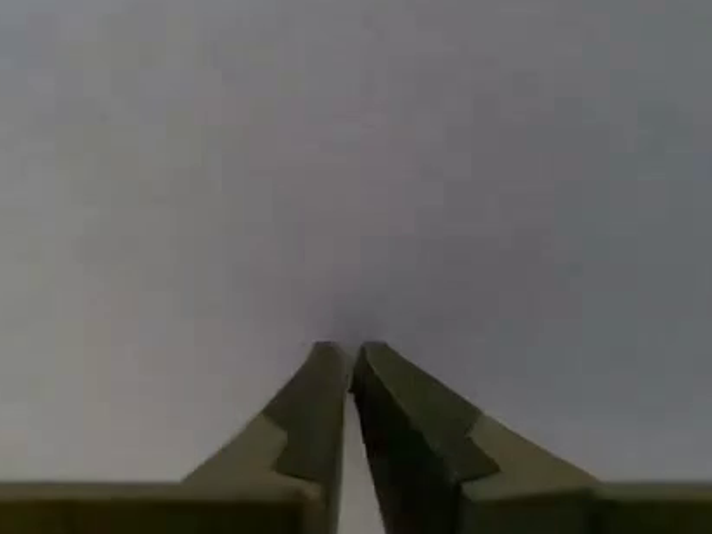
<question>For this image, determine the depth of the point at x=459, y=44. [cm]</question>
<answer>Estimated at 8.2cm.</answer>
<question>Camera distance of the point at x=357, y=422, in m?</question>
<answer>About 0.101m.</answer>
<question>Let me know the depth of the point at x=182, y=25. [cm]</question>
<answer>I'd estimate 8.8cm.</answer>
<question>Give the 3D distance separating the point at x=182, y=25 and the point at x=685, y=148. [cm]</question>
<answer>About 7.7cm apart.</answer>
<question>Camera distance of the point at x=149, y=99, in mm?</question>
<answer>94mm or so.</answer>
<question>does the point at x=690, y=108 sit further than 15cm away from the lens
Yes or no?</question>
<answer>no</answer>
